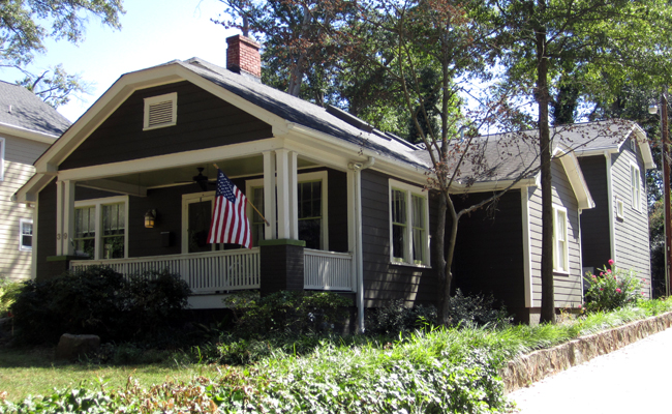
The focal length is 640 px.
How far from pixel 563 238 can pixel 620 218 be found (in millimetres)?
5206

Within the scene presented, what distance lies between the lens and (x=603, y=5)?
11.8 metres

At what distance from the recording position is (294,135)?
1037cm

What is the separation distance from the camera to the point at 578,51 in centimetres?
1266

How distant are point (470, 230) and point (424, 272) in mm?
1917

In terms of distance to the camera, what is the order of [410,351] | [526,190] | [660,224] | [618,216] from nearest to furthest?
[410,351], [526,190], [618,216], [660,224]

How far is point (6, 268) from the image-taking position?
20.8 m

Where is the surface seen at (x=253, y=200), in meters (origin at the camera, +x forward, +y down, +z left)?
(13.90, -0.15, 1.78)

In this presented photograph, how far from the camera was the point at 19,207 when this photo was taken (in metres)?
21.4

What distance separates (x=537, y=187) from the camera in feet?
49.7

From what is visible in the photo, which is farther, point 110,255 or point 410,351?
point 110,255

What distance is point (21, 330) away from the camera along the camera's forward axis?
35.9ft

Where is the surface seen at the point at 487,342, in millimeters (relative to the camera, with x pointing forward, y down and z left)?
(7633, 1609, -1806)

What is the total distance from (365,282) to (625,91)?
7743 mm

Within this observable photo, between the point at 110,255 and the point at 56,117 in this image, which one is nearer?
the point at 110,255

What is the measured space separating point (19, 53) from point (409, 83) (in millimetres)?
21092

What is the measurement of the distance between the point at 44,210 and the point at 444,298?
10.5m

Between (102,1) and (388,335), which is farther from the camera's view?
(102,1)

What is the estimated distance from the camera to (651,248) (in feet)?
101

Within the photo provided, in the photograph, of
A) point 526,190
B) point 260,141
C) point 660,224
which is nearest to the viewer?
point 260,141

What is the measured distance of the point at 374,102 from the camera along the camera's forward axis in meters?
11.9

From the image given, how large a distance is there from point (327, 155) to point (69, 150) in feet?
17.7

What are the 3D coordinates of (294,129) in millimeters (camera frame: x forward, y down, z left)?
(10164, -1223, 665)
